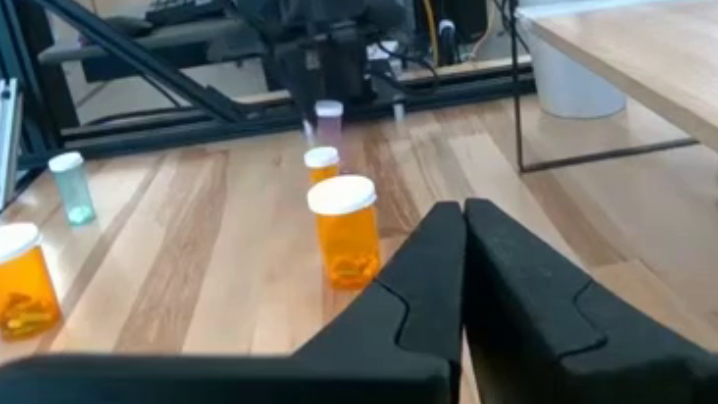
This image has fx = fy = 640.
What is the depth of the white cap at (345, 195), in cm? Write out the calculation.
True size ~ 4.7 cm
Edges: (308, 195), (375, 195)
Size in the image = 375 - 308 = 67 px
Distance from the camera = focal length * true size / size in the image = 640 * 4.7 / 67 = 44.9 cm
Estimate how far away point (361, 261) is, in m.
0.43
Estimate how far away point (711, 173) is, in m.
0.53
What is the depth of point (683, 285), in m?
0.40
